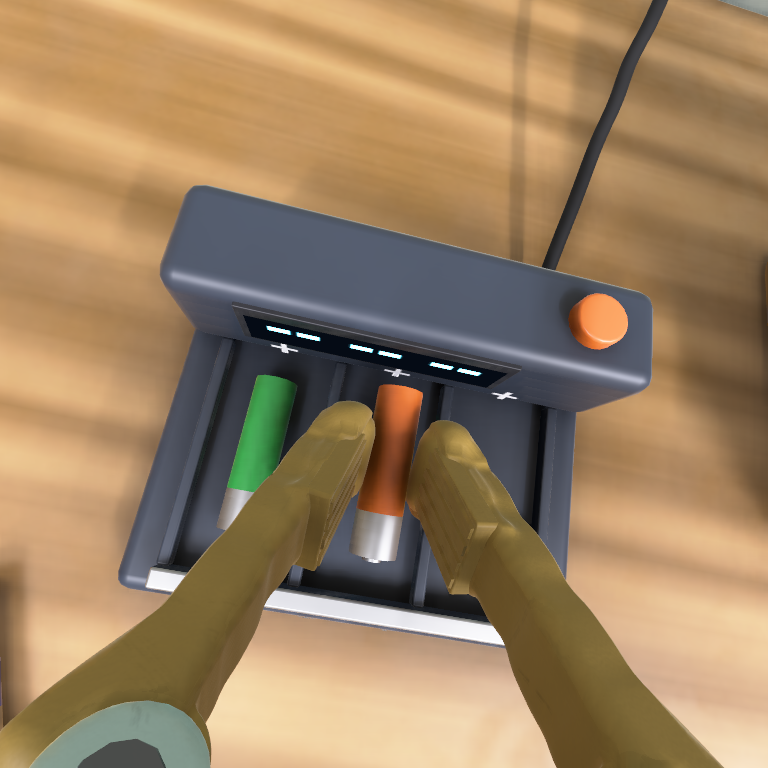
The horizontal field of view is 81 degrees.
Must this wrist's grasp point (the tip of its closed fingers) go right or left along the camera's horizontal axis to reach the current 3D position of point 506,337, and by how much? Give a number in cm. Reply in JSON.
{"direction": "right", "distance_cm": 3.4}

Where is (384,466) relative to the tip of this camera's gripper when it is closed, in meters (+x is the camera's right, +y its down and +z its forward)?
(-0.002, 0.003, -0.007)

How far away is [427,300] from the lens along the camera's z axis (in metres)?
0.130

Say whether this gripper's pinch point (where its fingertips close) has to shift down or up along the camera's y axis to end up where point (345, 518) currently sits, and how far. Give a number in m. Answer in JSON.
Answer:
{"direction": "down", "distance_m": 0.025}

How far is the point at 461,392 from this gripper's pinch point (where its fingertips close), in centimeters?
4.8

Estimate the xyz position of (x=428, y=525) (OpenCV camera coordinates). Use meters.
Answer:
(0.012, 0.037, 0.118)

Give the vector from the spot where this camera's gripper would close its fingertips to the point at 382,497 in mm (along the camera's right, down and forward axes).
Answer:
(-2, 11, -9)

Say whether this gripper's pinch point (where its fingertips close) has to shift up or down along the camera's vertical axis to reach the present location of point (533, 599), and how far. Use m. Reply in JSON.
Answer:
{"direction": "down", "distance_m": 0.020}

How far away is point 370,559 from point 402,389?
0.161 feet

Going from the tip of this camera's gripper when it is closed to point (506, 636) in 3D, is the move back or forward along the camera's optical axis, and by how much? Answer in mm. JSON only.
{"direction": "back", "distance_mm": 44}

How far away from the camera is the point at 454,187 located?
213mm

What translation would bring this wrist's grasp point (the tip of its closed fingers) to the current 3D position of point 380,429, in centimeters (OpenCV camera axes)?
(-0.3, -0.8, -0.3)

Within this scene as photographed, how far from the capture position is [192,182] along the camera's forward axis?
0.636 feet

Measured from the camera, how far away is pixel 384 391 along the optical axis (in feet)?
0.440

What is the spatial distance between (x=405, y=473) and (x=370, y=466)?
1.0 centimetres

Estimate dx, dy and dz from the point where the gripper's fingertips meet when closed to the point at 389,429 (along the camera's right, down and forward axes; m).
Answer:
(0.000, -0.008, -0.004)

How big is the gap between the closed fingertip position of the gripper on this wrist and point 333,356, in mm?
42

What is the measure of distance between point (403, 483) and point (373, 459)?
0.011m

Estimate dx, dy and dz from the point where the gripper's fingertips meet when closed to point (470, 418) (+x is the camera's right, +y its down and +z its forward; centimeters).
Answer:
(3.0, -0.8, 3.3)

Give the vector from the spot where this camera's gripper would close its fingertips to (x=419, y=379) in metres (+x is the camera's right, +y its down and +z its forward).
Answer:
(0.011, -0.023, 0.034)
